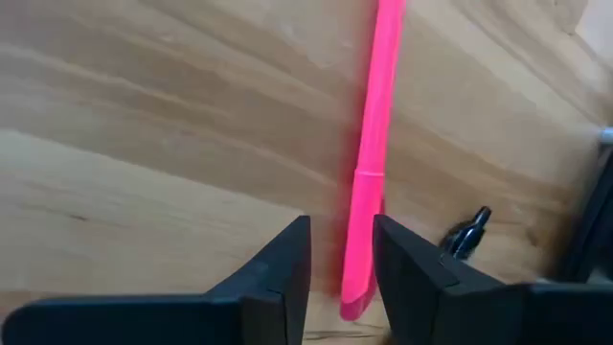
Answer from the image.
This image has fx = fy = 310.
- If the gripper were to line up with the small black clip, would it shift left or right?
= right
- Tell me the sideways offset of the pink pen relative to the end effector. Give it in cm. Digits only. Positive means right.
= 1.4
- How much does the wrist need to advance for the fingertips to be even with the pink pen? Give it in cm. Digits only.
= 2.6
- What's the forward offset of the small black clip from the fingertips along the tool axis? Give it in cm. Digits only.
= 4.7
